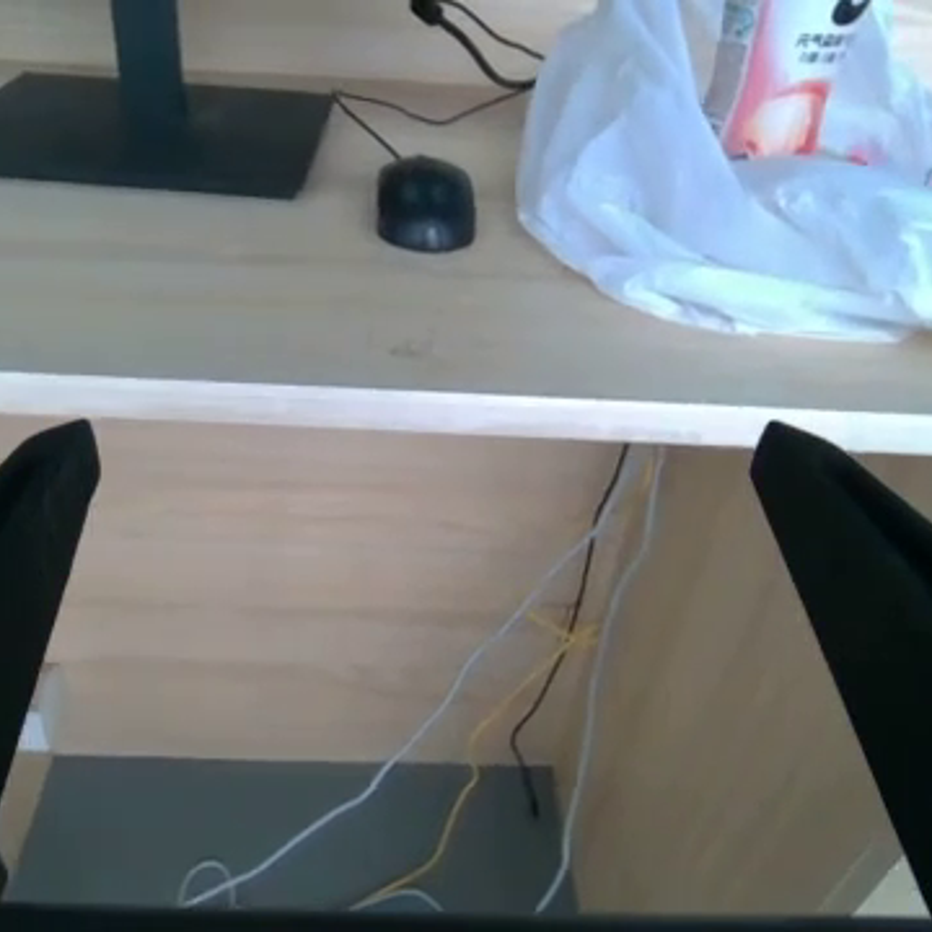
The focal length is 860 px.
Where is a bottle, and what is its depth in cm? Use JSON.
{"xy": [765, 73], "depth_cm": 40.6}
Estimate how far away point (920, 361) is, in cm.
37.0
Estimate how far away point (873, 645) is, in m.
0.101
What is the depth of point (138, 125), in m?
0.542
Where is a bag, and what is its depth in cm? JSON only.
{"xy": [907, 231], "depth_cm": 31.9}
